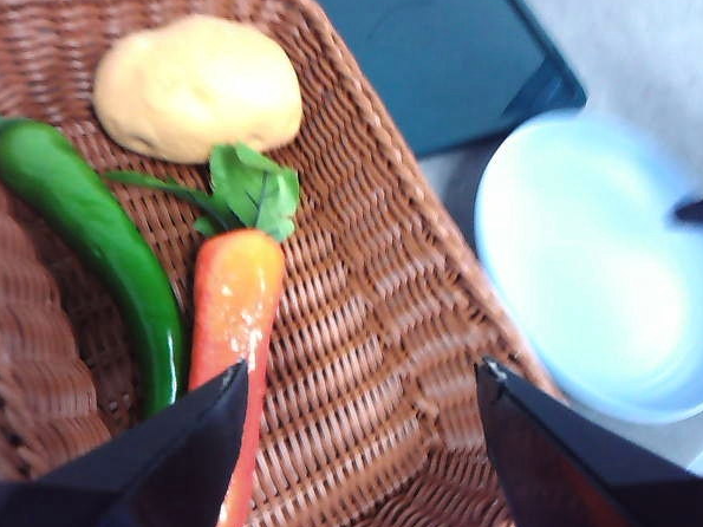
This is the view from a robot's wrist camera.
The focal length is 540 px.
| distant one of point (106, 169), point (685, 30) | Point (685, 30) |
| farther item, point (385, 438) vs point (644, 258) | Point (644, 258) |
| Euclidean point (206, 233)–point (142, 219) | 2.9 cm |
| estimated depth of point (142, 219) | 25.8 cm |
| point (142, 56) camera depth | 23.1 cm |
